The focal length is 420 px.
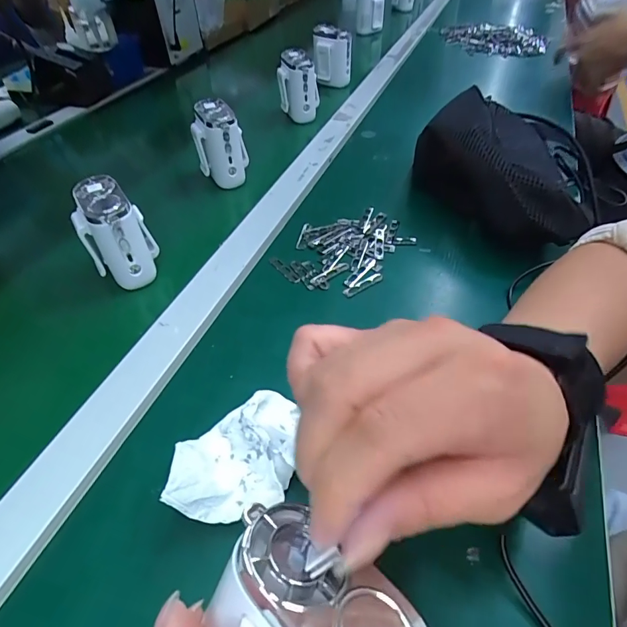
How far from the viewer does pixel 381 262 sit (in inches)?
15.91

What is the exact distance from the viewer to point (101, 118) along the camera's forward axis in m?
0.750

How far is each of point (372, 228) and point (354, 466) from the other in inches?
13.88

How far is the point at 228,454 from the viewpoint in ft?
0.872

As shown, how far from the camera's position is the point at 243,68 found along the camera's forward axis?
108.5 centimetres

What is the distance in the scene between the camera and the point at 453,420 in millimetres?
122

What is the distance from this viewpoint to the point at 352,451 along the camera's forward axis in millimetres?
121

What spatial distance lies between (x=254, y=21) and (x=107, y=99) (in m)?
0.483

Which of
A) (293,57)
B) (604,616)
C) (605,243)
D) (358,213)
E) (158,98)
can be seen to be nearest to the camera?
(604,616)

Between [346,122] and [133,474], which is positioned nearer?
[133,474]

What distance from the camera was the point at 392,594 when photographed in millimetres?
131

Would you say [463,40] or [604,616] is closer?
[604,616]

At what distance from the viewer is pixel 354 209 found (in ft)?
1.822

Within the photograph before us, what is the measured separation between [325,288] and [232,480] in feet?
0.614

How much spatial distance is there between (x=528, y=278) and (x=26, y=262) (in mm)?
723

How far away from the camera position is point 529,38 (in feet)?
2.745

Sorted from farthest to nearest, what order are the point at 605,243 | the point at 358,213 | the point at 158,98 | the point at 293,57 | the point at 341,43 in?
1. the point at 158,98
2. the point at 341,43
3. the point at 293,57
4. the point at 358,213
5. the point at 605,243

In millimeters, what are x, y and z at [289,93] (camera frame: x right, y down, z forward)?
(-36, -330, 627)

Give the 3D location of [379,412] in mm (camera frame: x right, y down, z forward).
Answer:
(19, 29, 122)

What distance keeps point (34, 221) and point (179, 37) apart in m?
0.456

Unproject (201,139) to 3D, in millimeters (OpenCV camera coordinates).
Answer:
(-129, -200, 479)

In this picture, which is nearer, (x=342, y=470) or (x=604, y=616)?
(x=342, y=470)

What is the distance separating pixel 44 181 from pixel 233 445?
0.695 m
